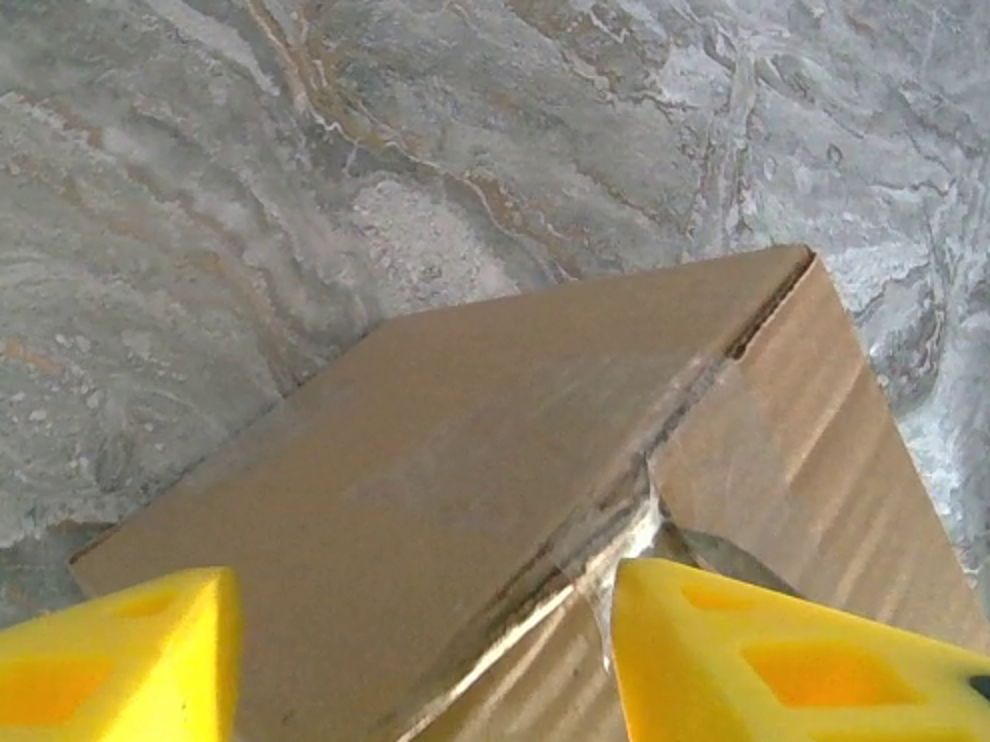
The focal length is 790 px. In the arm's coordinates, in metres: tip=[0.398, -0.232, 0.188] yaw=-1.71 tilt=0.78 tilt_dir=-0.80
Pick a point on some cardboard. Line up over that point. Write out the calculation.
Cardboard: pixel (463, 657)
Going straight down, the gripper lands at: (131, 493)
Error right in the image ≈ 0.006 m
Error up in the image ≈ -0.007 m
Image right, in the arm's axes = (cos(yaw), sin(yaw)) = (cos(-1.71), sin(-1.71)) = (-0.139, -0.990)
Image up, in the arm's axes = (-sin(yaw), cos(yaw)) = (0.990, -0.139)
Move = error right · image right + error up · image up = 0.006 · (-0.139, -0.990) + (-0.007) · (0.990, -0.139) = (-0.008, -0.005) m
New position = tip + move = (0.398, -0.232) + (-0.008, -0.005) = (0.390, -0.237) m
Length of the move = √((-0.008)² + (-0.005)²) = 0.009 m
Lined up before the move (within 0.02 m)? 0.009 < 0.02, so yes
